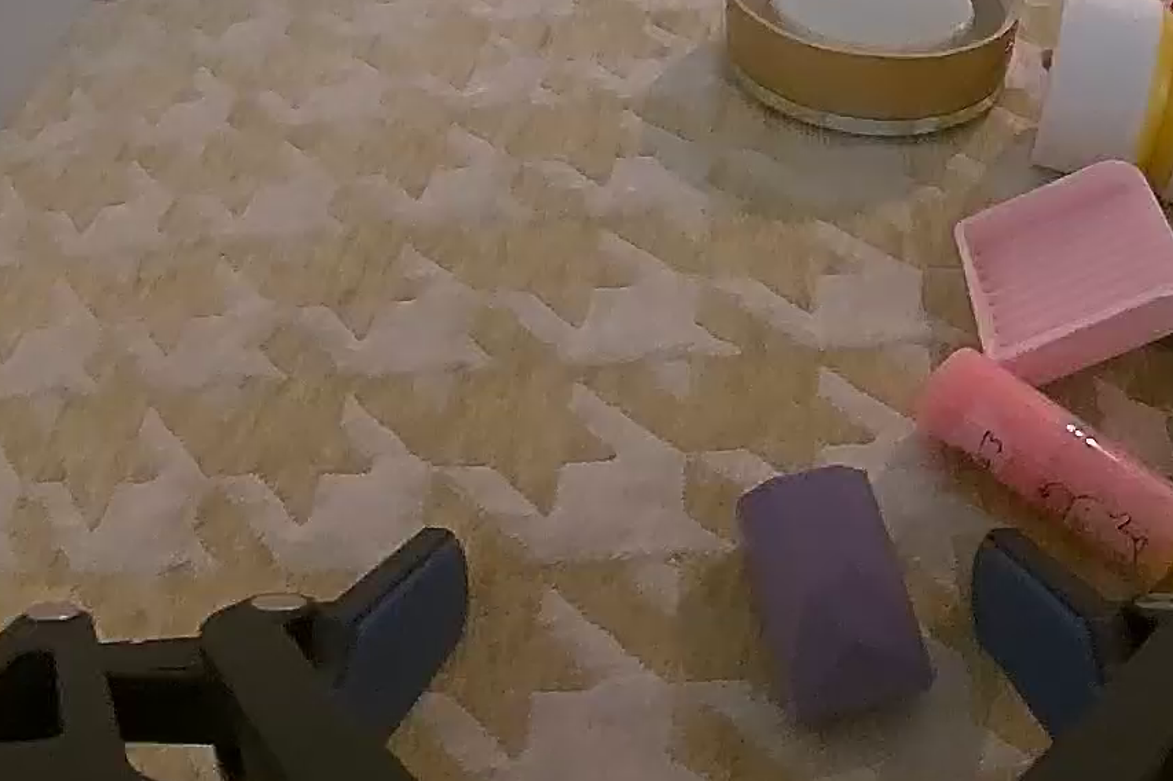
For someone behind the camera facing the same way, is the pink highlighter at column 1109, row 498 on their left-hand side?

no

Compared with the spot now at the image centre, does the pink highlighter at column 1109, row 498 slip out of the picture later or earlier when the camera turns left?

earlier

